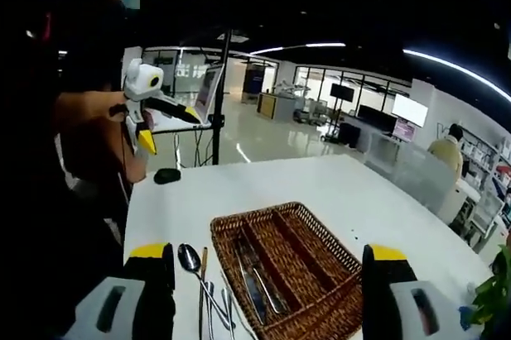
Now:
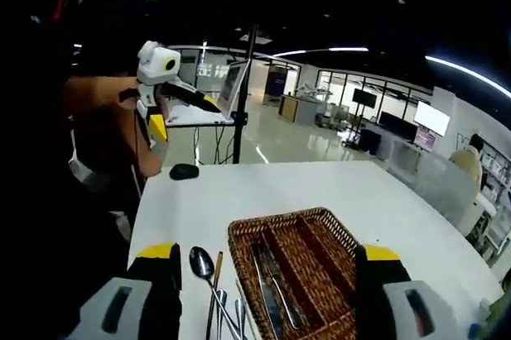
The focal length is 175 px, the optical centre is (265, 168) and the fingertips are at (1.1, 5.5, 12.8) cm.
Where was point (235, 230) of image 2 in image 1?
[217, 226]
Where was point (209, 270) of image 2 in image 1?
[196, 263]
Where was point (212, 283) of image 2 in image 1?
[199, 275]
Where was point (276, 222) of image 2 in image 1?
[253, 218]
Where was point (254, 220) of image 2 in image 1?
[233, 216]
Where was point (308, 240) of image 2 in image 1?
[284, 232]
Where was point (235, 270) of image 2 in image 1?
[219, 263]
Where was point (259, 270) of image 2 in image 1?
[241, 262]
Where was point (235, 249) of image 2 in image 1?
[217, 243]
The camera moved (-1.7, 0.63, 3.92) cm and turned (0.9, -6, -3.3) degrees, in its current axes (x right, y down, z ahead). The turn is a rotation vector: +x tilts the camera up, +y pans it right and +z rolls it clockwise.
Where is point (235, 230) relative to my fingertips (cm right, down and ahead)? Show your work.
Match in image 1: (217, 226)
Lens distortion: small
Without the rotation = (217, 226) rotated by (-0.9, 6, 3.3) degrees = (233, 225)
Shift in y = 225 - 230 = -5 px, too small to triangulate
Estimated depth ≈ 34.5 cm
Right of the camera ≈ -6.3 cm
Down from the camera ≈ 12.9 cm
Offset = (right, down, depth) - fingertips = (-6.3, 12.9, 34.5) - (1.1, 5.5, 12.8) = (-7.4, 7.4, 21.7) cm
Between the fingers? no
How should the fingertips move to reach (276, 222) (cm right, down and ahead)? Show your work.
Match in image 1: (253, 218)
Lens distortion: small
Without the rotation = (253, 218) rotated by (-0.9, 6, 3.3) degrees = (268, 221)
Shift in x = 268 - 276 = -8 px, too small to triangulate
Estimated depth ≈ 38.3 cm
Right of the camera ≈ 2.4 cm
Down from the camera ≈ 12.4 cm
Offset = (right, down, depth) - fingertips = (2.4, 12.4, 38.3) - (1.1, 5.5, 12.8) = (1.3, 6.9, 25.5) cm
Between the fingers? no
